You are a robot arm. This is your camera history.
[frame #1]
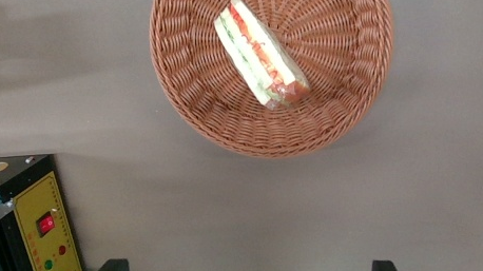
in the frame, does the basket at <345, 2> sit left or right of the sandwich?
right
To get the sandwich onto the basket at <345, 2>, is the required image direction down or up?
up
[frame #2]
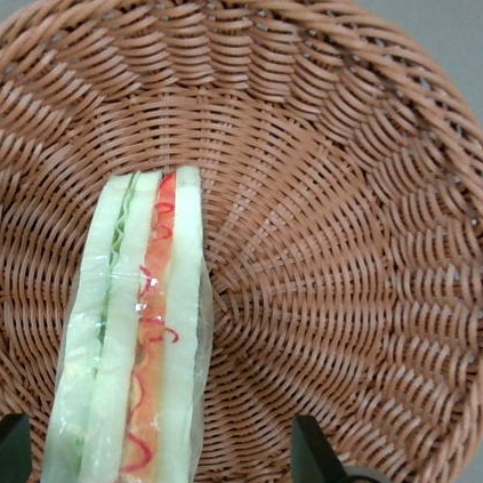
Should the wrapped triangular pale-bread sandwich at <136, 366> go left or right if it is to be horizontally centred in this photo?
right
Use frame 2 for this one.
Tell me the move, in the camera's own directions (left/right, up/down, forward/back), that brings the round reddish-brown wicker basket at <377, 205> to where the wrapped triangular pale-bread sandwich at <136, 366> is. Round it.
left 0.11 m, then down 0.07 m, then back 0.07 m
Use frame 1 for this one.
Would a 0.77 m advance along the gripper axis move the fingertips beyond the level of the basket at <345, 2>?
yes
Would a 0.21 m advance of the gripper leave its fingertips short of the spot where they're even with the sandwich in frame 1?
yes
